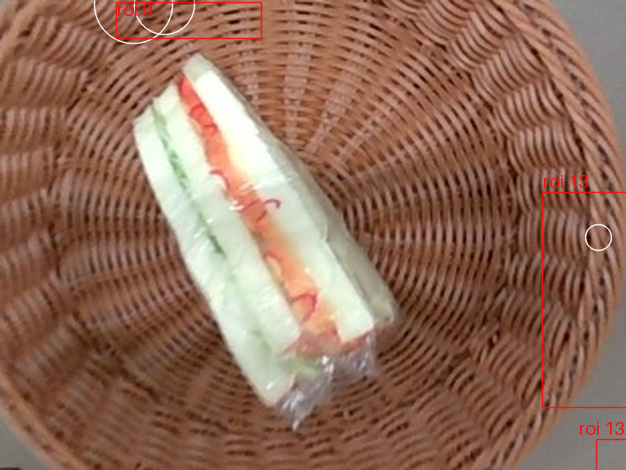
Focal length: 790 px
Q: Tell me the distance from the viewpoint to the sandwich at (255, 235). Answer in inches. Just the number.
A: 11.2
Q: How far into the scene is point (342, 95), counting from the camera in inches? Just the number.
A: 13.8
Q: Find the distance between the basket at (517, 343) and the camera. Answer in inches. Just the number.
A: 14.2
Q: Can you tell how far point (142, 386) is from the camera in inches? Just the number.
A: 15.5
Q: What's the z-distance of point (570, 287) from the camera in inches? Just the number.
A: 13.4
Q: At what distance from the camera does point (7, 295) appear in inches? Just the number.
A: 13.9
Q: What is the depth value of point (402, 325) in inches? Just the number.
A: 15.0
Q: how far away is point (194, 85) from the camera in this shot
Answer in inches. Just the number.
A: 12.7
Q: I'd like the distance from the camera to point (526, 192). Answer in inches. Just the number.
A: 14.1
